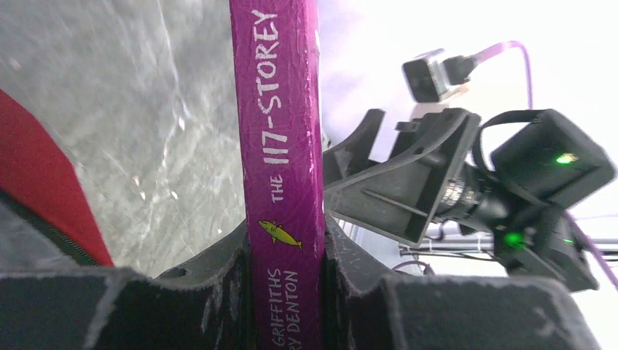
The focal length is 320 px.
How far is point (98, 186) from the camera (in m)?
0.26
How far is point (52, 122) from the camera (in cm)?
23.6
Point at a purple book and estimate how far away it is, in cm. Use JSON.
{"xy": [273, 25], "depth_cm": 8.0}
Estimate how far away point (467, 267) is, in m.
0.70
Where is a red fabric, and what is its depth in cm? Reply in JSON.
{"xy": [39, 181], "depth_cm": 19.4}
